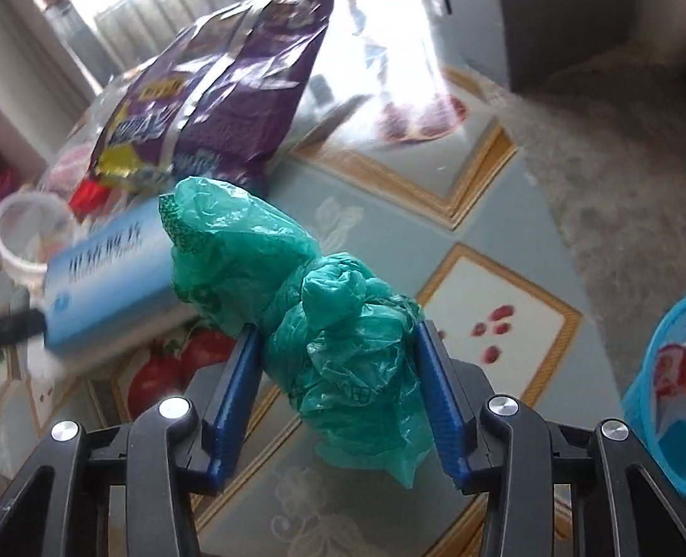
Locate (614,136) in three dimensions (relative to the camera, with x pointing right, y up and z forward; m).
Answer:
(0.643, 0.316, 0.699)

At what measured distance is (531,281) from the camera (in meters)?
0.15

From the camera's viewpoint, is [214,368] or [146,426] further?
[214,368]

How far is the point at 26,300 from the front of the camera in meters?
0.29

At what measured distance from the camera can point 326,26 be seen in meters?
0.26

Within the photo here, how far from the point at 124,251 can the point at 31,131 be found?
1278 mm

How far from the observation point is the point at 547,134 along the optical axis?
30.39 inches

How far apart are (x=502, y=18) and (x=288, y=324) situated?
94.5cm

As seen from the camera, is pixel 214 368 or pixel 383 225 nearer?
pixel 214 368

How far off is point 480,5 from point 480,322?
0.95 m

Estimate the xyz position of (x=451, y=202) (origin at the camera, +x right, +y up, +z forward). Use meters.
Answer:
(0.055, 0.038, 0.188)

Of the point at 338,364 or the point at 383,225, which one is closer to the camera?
the point at 338,364

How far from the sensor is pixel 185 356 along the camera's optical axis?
7.69 inches

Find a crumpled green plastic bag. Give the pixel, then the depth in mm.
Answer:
[332, 329], 102 mm

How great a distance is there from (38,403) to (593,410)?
1.139ft

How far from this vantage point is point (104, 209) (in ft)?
0.98

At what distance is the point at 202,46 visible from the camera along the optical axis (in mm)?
267

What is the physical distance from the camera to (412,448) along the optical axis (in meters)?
0.11
